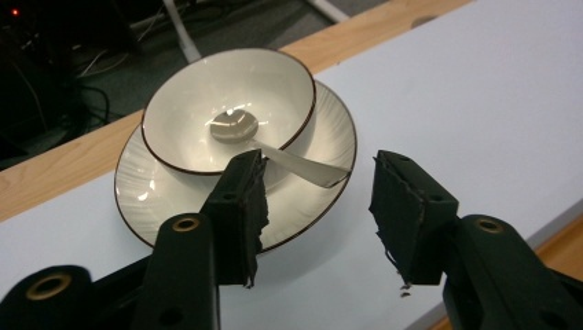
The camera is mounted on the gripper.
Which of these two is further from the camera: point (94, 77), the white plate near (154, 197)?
point (94, 77)
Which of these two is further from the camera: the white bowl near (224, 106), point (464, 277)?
the white bowl near (224, 106)
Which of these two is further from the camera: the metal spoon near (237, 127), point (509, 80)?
point (509, 80)
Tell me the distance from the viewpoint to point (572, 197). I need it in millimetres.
198 millimetres
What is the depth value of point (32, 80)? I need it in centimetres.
104.5 centimetres
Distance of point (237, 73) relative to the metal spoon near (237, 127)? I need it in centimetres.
4.1 centimetres
